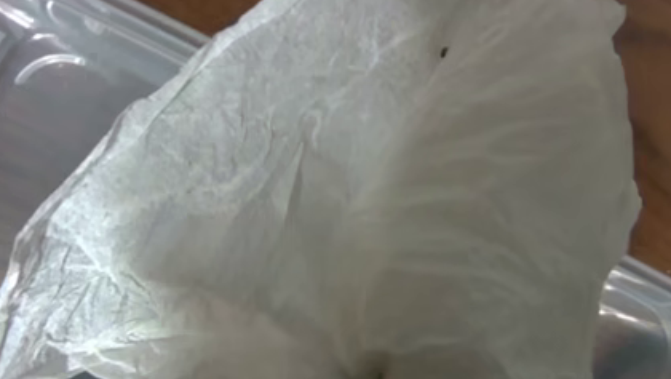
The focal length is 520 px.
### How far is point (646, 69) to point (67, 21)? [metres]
Estimated: 0.293 metres.

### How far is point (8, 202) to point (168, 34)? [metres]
Estimated: 0.107 metres.

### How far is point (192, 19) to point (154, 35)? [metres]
Estimated: 0.020 metres.

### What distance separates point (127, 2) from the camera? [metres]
Maybe 0.255 metres.

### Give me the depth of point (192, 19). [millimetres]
Point (192, 19) sits about 257 millimetres away.

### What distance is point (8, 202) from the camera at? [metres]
It's roughly 0.247 metres from the lens.

